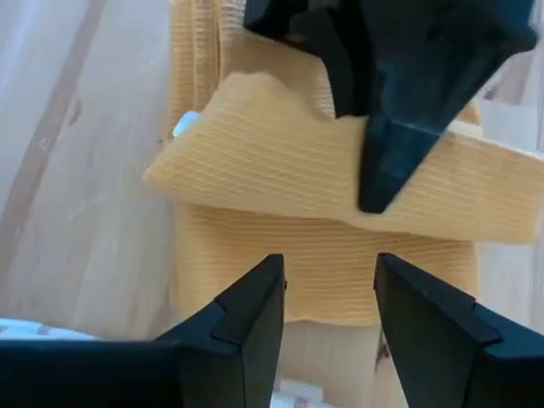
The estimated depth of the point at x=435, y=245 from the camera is 184 mm.
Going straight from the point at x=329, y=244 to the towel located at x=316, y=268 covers 13 mm.
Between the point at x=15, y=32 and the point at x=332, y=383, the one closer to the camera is the point at x=332, y=383.
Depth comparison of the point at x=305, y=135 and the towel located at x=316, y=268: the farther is the towel located at x=316, y=268.
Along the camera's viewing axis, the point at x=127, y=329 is 211 mm out.
